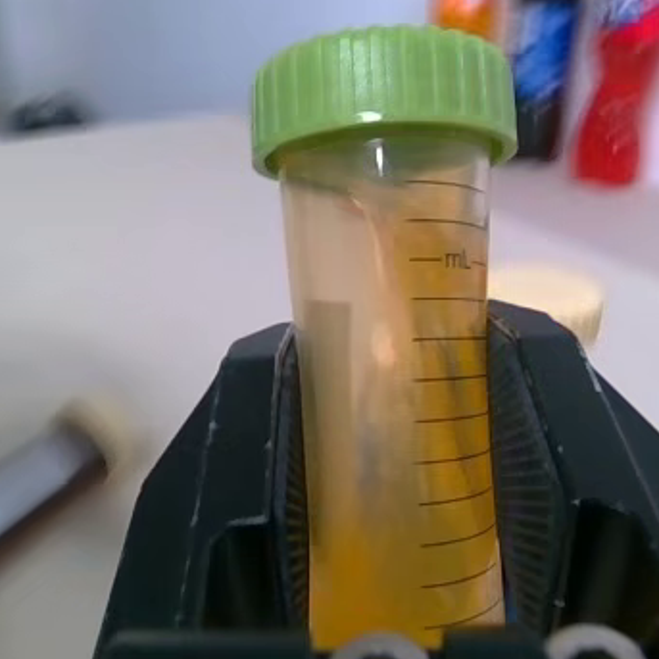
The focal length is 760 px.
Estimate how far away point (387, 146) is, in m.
0.086
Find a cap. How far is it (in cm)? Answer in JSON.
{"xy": [373, 79], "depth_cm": 8.3}
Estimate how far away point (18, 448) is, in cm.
30.6
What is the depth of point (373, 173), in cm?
8.7
